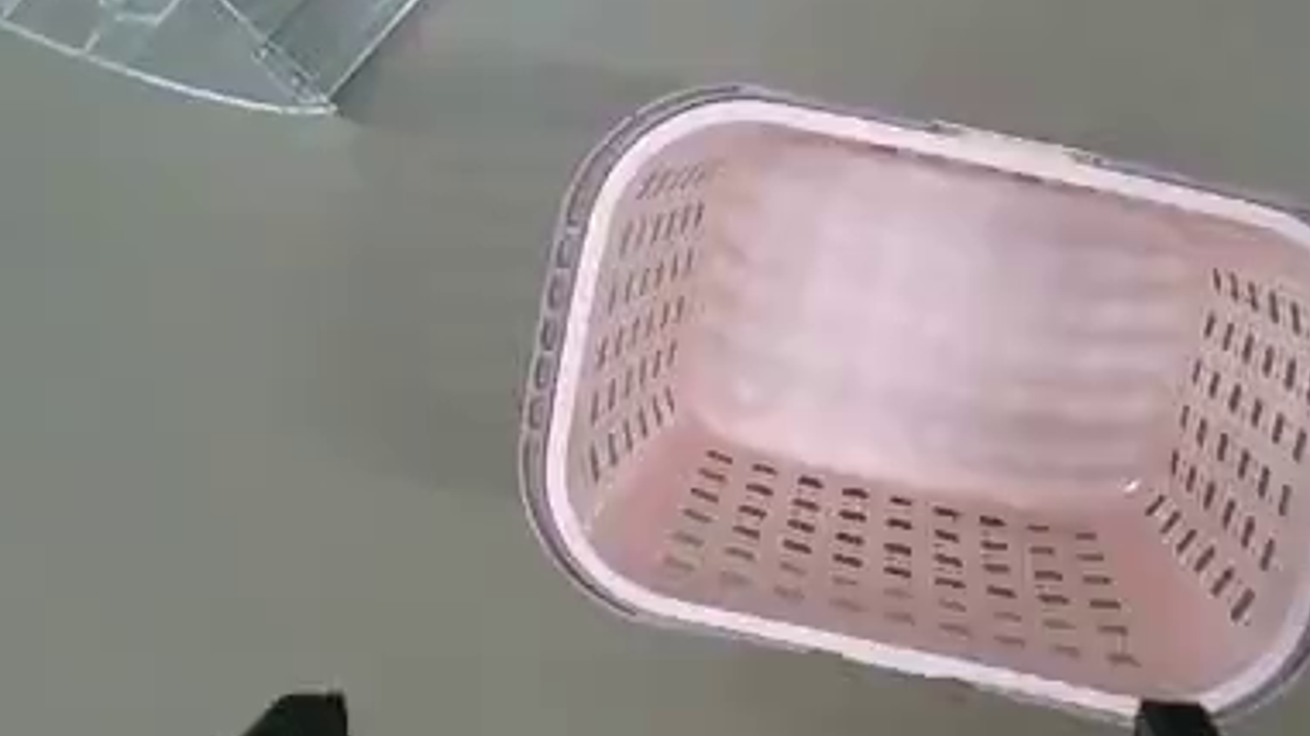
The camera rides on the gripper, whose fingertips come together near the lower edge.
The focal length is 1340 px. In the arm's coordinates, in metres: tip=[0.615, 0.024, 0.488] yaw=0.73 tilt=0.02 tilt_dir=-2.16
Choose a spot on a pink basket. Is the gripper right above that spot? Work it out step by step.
Pink basket: at (885, 545)
Going straight down, the gripper lands at: (844, 258)
Gap right in the image: about 0.019 m
Gap up in the image: about -0.119 m
Image right, in the arm's axes = (cos(yaw), sin(yaw)) = (cos(0.73), sin(0.73)) = (0.745, 0.667)
Image up, in the arm's axes = (-sin(yaw), cos(yaw)) = (-0.667, 0.745)
Move = gap right * image right + gap up * image up = 0.019 * (0.745, 0.667) + (-0.119) * (-0.667, 0.745) = (0.094, -0.076) m
Target = tip + move = (0.615, 0.024) + (0.094, -0.076) = (0.709, -0.052) m
Length of the move = sqrt(0.094^2 + (-0.076)^2) = 0.121 m
Lined up (within 0.02 m)? 0.121 >= 0.02, so no
